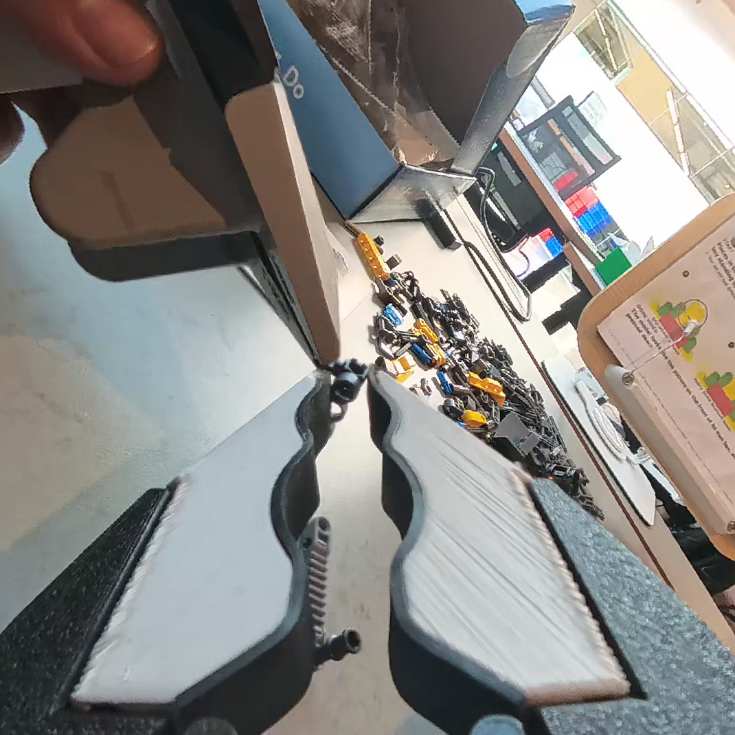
1. the depth at the spot at column 301, row 185? Give it in mm.
The spot at column 301, row 185 has a depth from the camera of 134 mm.
2. Camera distance of the spot at column 33, row 211? Give it in mm.
In camera coordinates, the spot at column 33, row 211 has a depth of 191 mm.
3. Distance of the spot at column 377, row 385 from the lens? Give it in mm.
Measured from the camera, the spot at column 377, row 385 is 128 mm away.
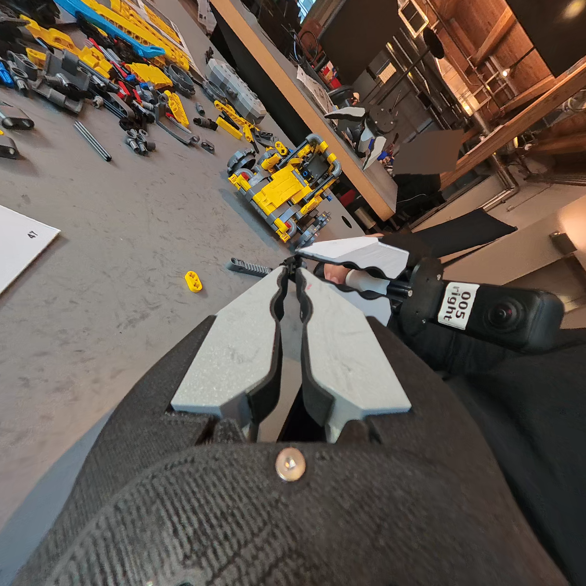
4. the depth at the spot at column 584, row 557? Give it in mm.
The spot at column 584, row 557 has a depth from the camera of 137 mm.
5. Camera distance of the spot at column 11, row 348? Give it in mm.
In camera coordinates, the spot at column 11, row 348 has a depth of 96 mm.
6. Distance of the spot at column 60, row 319 from the lens? Give it in mm.
Measured from the camera, the spot at column 60, row 319 is 111 mm away.
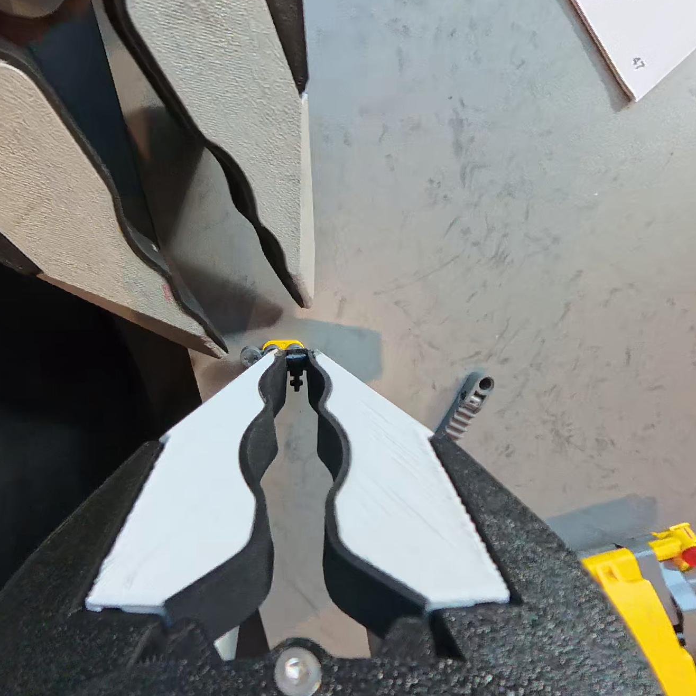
7. the depth at the spot at column 550, row 278? Give it in mm.
The spot at column 550, row 278 has a depth from the camera of 175 mm.
8. Camera distance of the spot at column 417, row 503? Give it in mm.
In camera coordinates, the spot at column 417, row 503 has a depth of 79 mm.
9. Distance of the spot at column 271, row 425 from the lens? Give it in mm.
Measured from the camera, the spot at column 271, row 425 is 102 mm away.
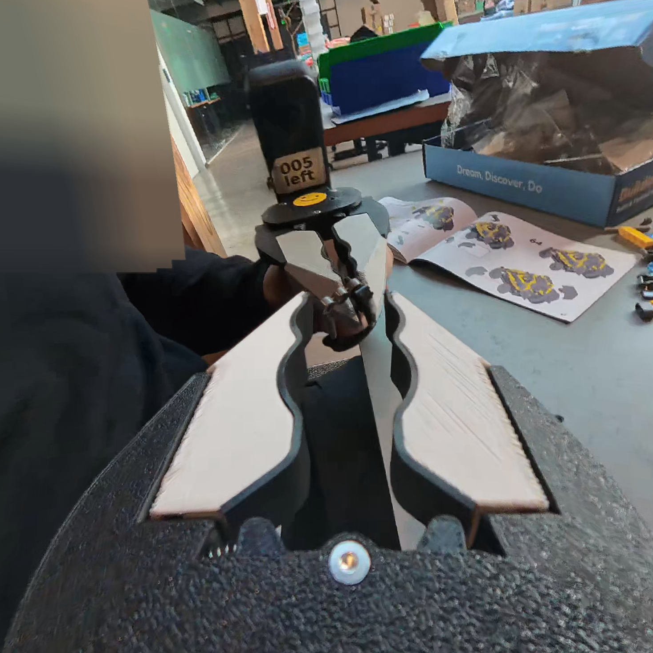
10. the depth at the spot at column 542, row 111? Give it in mm.
The spot at column 542, row 111 has a depth from the camera of 459 mm.
11. Camera distance of the spot at column 595, row 192? Give it in mm.
In camera coordinates, the spot at column 595, row 192 has a depth of 356 mm.
12. Distance of the spot at column 10, row 570 from the lens? Give it in mm.
Measured from the camera, the spot at column 10, row 570 is 144 mm away.
